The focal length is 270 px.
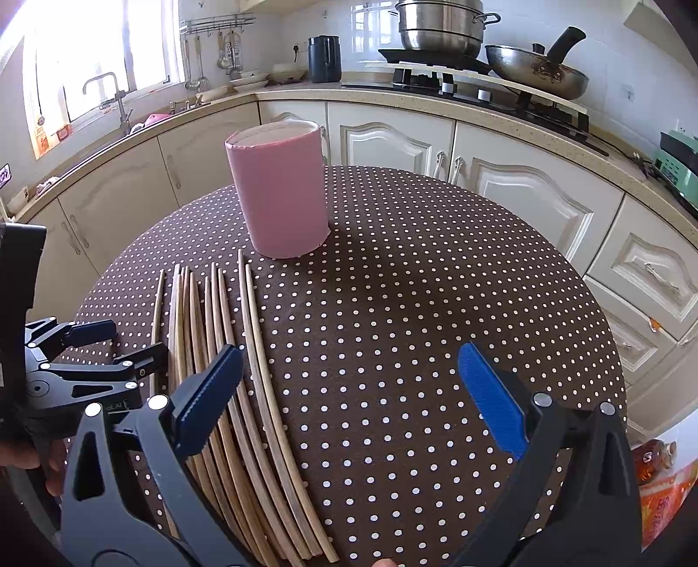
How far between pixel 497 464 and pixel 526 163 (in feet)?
1.827

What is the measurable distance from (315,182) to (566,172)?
51.0 cm

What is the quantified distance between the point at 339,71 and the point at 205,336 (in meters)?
1.174

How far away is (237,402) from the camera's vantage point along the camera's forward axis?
140mm

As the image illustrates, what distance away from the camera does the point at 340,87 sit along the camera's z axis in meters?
0.701

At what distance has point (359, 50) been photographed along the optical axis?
1.054 m

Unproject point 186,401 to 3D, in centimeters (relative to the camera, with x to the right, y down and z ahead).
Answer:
(-5.0, 4.0, 6.3)

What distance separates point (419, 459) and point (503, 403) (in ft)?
0.240

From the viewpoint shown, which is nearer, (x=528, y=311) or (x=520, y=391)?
(x=520, y=391)

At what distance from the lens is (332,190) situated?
1.067ft

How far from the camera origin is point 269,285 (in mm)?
209

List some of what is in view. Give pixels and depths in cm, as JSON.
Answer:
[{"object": "upright pink cup", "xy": [279, 192], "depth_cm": 20.1}, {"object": "bench", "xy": [415, 305], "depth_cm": 19.1}, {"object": "round dotted table", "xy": [436, 279], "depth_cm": 21.0}]

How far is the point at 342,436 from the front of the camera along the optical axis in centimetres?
12.6

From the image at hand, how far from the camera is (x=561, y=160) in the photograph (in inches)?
14.96

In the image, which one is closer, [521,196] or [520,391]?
[520,391]

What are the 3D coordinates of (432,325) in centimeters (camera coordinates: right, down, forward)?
(5.7, 3.8, 17.7)

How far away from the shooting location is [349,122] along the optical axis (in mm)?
710

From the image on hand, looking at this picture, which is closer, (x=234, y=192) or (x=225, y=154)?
(x=234, y=192)
